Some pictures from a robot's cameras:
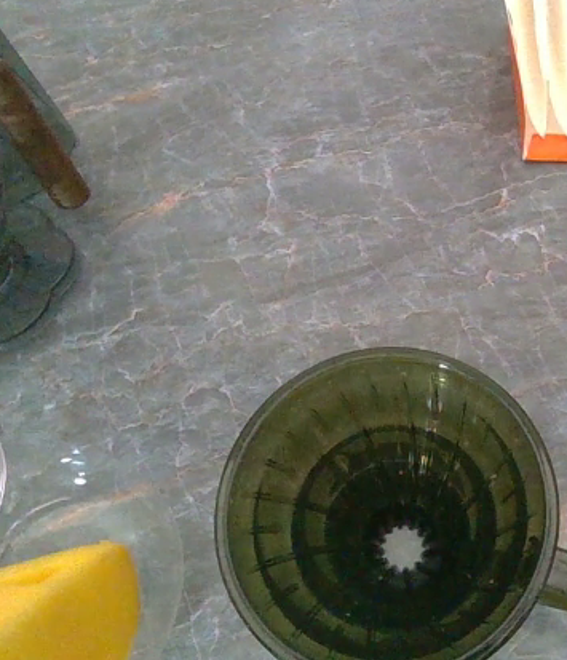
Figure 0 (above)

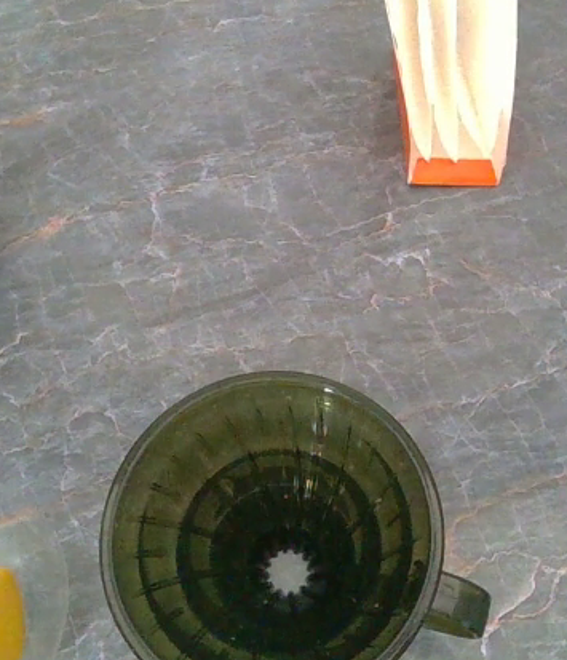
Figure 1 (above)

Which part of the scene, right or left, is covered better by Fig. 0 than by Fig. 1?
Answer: Left
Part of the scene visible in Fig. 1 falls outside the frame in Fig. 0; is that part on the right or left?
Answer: Right
